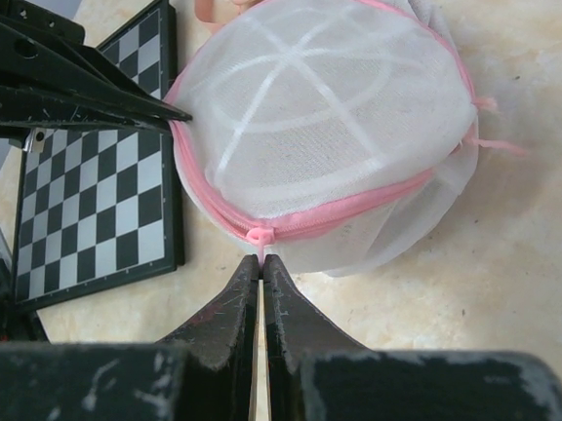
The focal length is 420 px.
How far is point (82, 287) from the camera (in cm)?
44.5
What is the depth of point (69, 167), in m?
0.513
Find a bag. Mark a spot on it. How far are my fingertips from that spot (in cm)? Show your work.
Where the fingertips would meet: at (263, 264), depth ≈ 14.9 cm
Bag: at (327, 143), depth ≈ 16.9 cm
Ahead = object depth - fingertip depth = 16.9 - 14.9 = 2.0 cm
Right of the fingertips ≈ 2.5 cm
Down from the fingertips ≈ -4.5 cm
Total distance = √(ahead² + right² + down²) = √(2.0² + 2.5² + (-4.5)²) = 5.5 cm
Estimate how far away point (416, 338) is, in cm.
25.7
